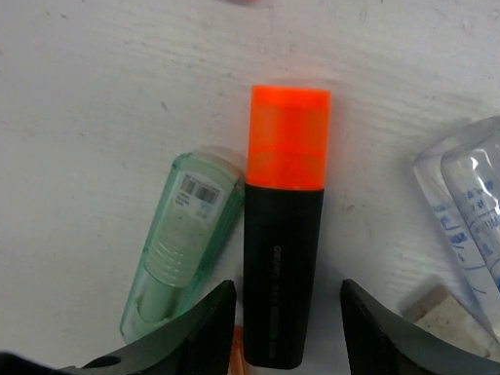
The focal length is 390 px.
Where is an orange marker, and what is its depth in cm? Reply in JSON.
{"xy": [285, 230], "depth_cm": 12.9}
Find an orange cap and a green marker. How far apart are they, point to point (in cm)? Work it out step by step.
Orange cap: at (288, 139), depth ≈ 12.3 cm
Green marker: at (178, 245), depth ≈ 13.9 cm
Difference in the image plane ≈ 5.3 cm
Depth difference = 13.9 − 12.3 = 1.6 cm
Total distance = √(difference in the image plane² + depth difference²) = √(5.3² + 1.6²) = 5.5 cm
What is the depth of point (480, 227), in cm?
11.8
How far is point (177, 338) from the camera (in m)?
0.09
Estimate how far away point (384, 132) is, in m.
0.14
